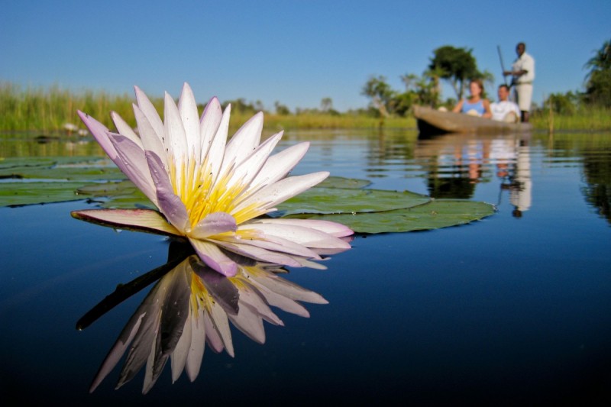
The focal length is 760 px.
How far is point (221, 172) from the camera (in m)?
0.441
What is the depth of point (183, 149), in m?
0.434
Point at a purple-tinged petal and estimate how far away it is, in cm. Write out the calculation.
Pixel: (296, 234)
Edge pixels: (240, 224), (349, 245)
Apparent size = sqrt((349 - 240)**2 + (245 - 224)**2) = 111 px
Physical size ~ 6.1 cm
Depth = focal length * physical size / apparent size = 760 * 6.1 / 111 = 41.8 cm
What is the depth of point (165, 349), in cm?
30.5
